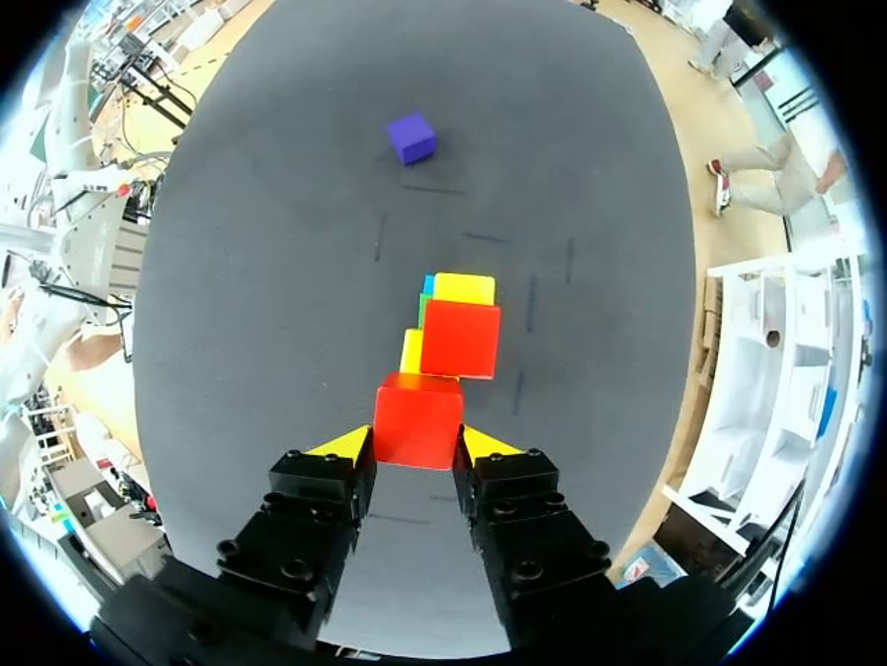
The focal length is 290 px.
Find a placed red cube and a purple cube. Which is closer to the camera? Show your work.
Placed red cube: pixel (460, 339), depth ≈ 11.5 cm
Purple cube: pixel (413, 139), depth ≈ 20.3 cm
Depths: 11.5 < 20.3
Closer: placed red cube
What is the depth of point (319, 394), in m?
0.236
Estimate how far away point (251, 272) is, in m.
0.236
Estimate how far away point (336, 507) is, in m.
0.064
